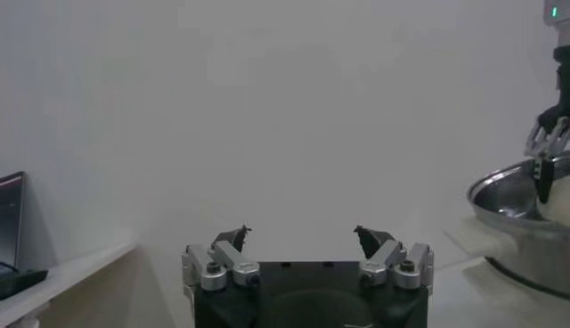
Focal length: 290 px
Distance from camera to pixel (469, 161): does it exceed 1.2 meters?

No.

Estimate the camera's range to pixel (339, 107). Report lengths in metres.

Looks like 0.621 meters.

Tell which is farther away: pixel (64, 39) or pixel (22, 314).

That's pixel (64, 39).

